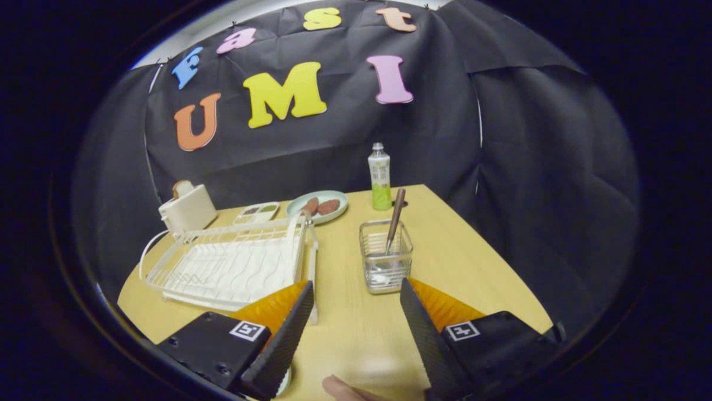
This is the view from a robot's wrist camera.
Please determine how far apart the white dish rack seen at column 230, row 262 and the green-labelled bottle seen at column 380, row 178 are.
45.7 centimeters

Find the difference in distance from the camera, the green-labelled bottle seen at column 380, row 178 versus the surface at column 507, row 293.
30.5 centimeters

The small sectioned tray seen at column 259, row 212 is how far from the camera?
63.7 centimeters

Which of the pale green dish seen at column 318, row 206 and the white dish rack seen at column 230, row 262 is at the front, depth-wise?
the white dish rack

